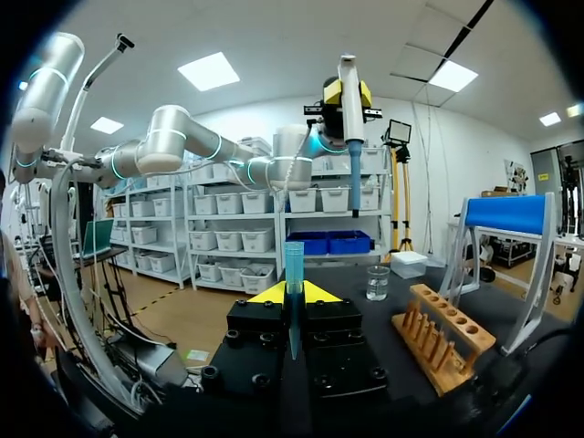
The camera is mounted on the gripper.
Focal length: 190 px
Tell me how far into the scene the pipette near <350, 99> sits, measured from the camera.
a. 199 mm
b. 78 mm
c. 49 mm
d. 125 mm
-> a
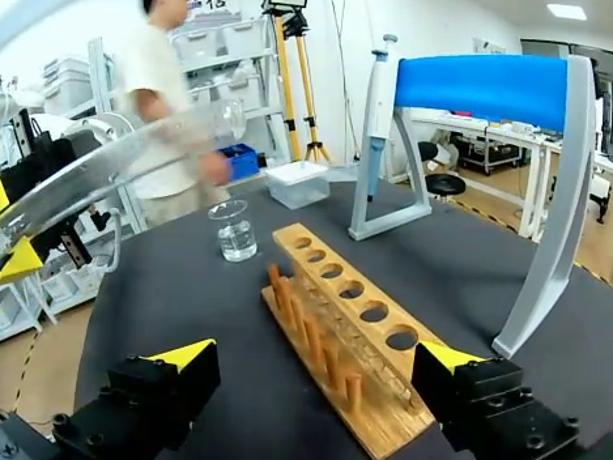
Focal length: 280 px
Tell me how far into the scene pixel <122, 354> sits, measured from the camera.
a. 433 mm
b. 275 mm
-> b
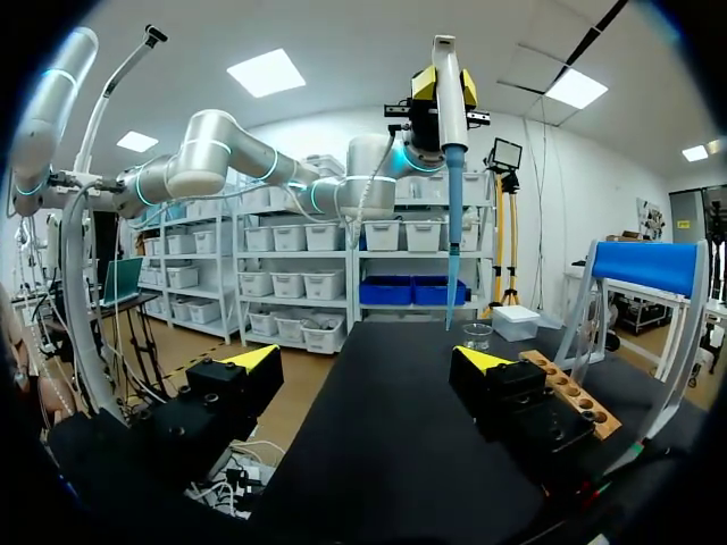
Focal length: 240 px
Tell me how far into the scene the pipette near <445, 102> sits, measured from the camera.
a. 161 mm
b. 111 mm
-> a
